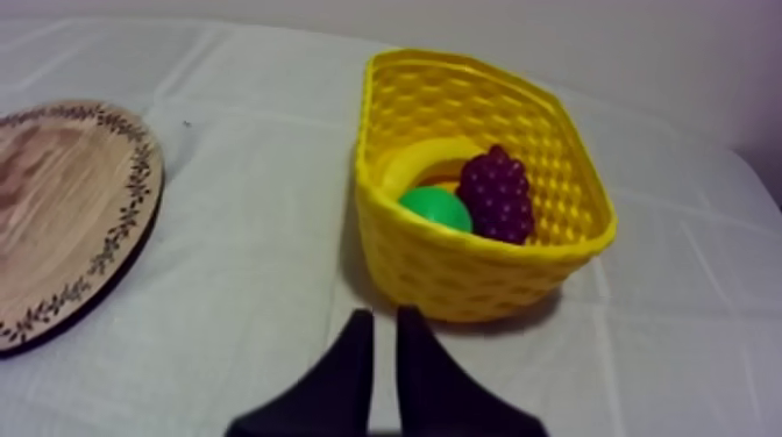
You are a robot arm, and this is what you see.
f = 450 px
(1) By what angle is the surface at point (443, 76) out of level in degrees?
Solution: 89
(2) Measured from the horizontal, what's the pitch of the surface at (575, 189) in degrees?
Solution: 77
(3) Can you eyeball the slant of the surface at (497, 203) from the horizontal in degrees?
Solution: 22
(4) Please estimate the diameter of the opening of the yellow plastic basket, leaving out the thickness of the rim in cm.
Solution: 21.9
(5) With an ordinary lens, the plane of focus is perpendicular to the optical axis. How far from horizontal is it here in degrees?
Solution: 44
